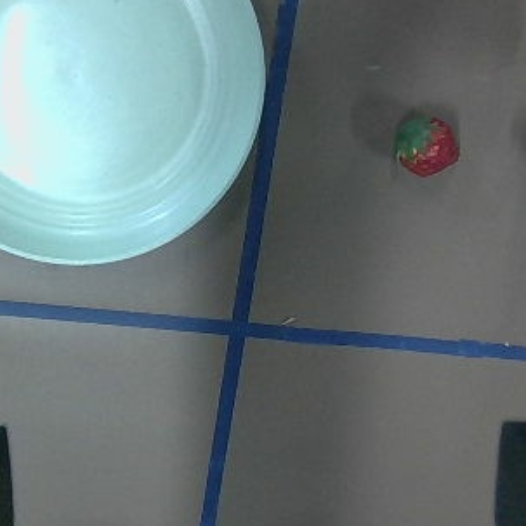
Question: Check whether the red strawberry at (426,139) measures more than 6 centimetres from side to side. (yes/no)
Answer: no

